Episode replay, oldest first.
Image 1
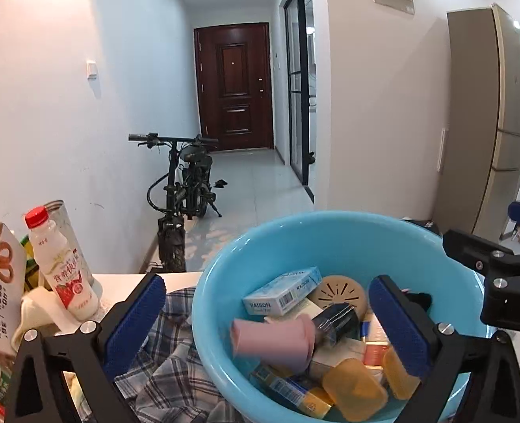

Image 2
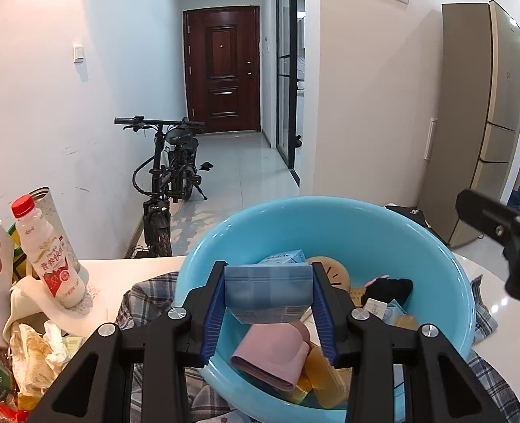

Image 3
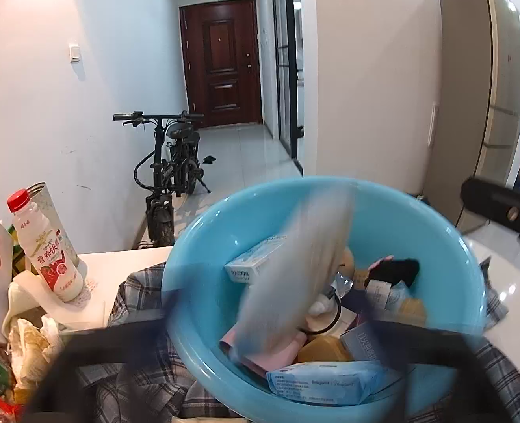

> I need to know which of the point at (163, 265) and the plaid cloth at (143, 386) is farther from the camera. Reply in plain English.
The point at (163, 265), by depth.
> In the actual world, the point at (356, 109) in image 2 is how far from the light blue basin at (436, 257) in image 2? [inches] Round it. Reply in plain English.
They're about 52 inches apart.
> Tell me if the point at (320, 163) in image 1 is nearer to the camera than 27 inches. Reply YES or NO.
NO
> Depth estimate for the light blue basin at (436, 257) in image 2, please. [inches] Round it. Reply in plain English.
Somewhere near 9 inches.
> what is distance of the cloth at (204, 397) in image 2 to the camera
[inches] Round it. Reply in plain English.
Roughly 8 inches.
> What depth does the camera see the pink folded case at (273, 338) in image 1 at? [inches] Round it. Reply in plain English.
Looks like 7 inches.
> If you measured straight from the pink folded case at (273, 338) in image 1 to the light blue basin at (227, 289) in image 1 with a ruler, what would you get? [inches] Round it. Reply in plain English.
Approximately 3 inches.
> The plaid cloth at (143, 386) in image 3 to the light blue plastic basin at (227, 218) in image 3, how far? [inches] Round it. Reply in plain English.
I'd say 8 inches.
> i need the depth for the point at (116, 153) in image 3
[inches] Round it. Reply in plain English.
That's 51 inches.
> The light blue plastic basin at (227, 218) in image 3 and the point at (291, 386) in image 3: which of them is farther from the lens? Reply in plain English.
The more distant is the light blue plastic basin at (227, 218) in image 3.
